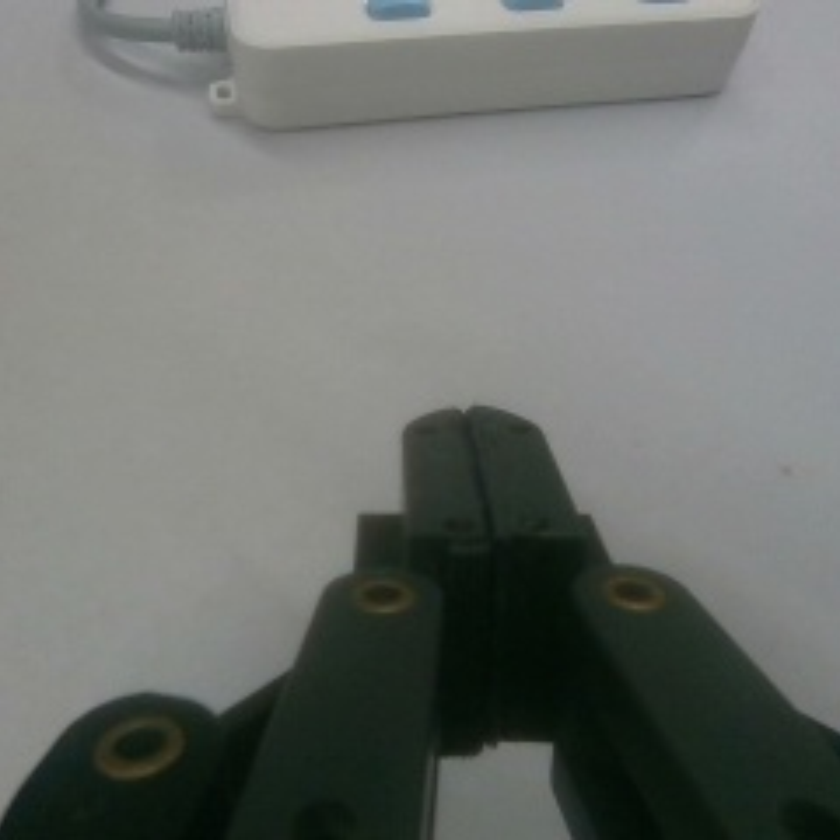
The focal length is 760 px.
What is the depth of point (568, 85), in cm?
24.5
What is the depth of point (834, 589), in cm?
16.1
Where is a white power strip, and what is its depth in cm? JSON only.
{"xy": [341, 61], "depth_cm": 22.2}
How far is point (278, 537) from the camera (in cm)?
16.2
